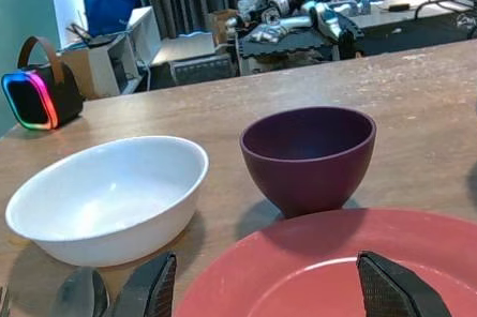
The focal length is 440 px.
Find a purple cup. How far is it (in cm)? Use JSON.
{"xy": [302, 147], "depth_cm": 35.9}
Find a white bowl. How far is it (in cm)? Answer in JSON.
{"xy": [103, 208], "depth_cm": 37.9}
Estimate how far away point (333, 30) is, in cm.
163.3
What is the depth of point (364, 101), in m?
0.50
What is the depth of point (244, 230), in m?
0.32
